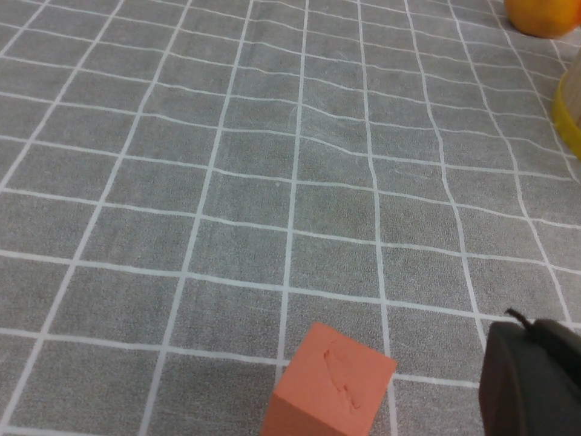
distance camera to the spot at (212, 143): 32.6 cm
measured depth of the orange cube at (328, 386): 18.4 cm
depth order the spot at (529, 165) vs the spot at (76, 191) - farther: the spot at (529, 165)
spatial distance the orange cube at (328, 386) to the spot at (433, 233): 14.4 cm
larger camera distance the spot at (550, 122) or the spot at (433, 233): the spot at (550, 122)
